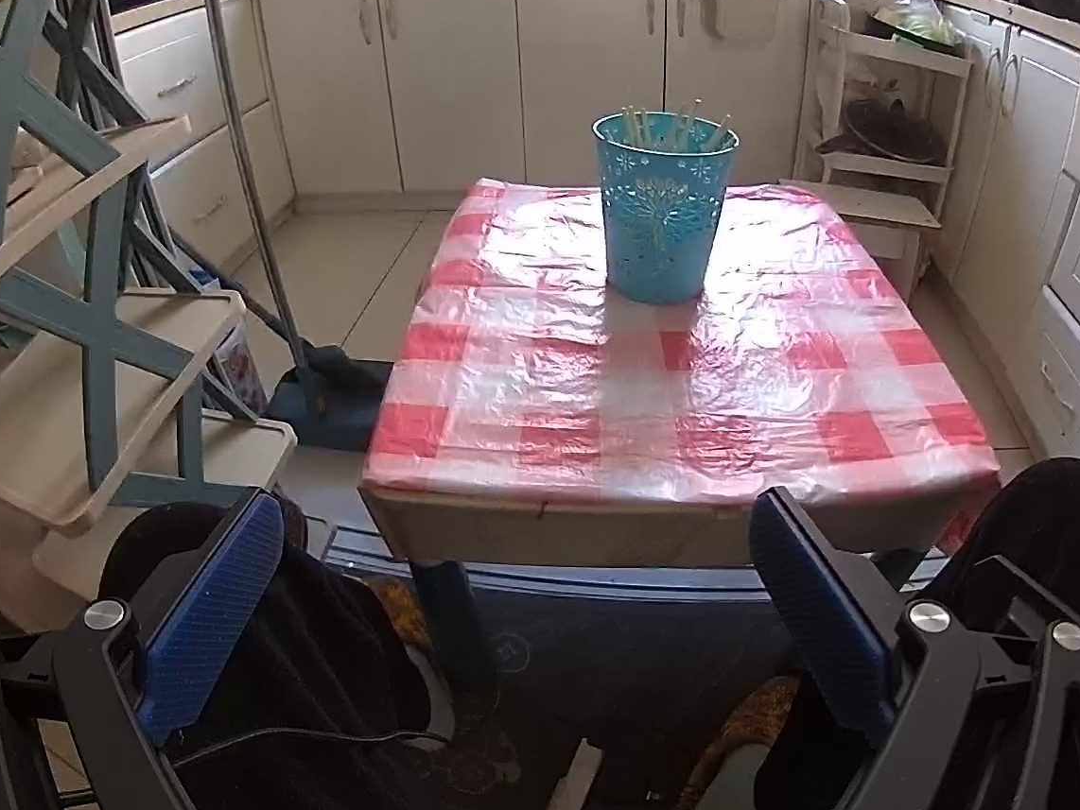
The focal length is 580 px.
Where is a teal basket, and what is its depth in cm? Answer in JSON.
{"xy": [665, 198], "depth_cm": 48.4}
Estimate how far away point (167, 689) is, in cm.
6.1
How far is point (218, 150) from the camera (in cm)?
134.0
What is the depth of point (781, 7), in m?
1.167
